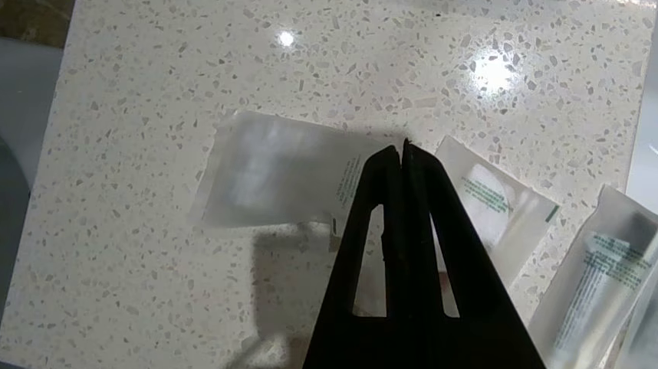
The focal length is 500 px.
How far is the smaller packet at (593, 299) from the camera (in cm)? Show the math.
Real size ≈ 3.9 cm
Opposite edges: (554, 277), (627, 318)
Size in the image = √((627 − 554)² + (318 − 277)²) = 84 px
Depth = focal length × real size / size in the image = 500 × 3.9 / 84 = 23.2 cm
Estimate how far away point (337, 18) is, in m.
0.266
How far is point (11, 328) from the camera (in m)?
0.275
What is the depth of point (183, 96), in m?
0.271
